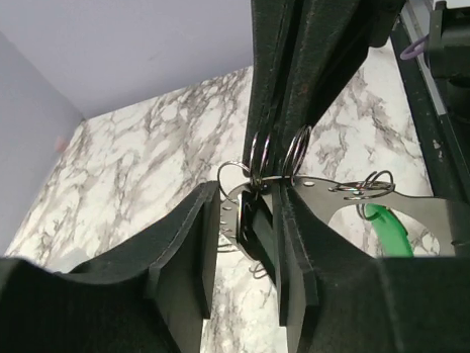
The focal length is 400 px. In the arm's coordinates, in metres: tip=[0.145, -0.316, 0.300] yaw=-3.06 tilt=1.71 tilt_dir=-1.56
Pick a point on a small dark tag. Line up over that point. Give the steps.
Small dark tag: at (256, 235)
Where the gripper would land: (248, 197)
Gap right in the image ≈ 0.001 m
Gap up in the image ≈ -0.014 m
Image right, in the arm's axes = (cos(yaw), sin(yaw)) = (cos(-3.06), sin(-3.06)) = (-0.997, -0.082)
Image up, in the arm's axes = (-sin(yaw), cos(yaw)) = (0.082, -0.997)
Move = gap right × image right + gap up × image up = 0.001 × (-0.997, -0.082) + (-0.014) × (0.082, -0.997) = (-0.002, 0.014) m
Goal = tip + move = (0.145, -0.316) + (-0.002, 0.014) = (0.143, -0.302) m
Distance to move = √((-0.002)² + 0.014²) = 0.014 m
Lined up to begin with (within 0.02 m)? 0.014 < 0.02, so yes
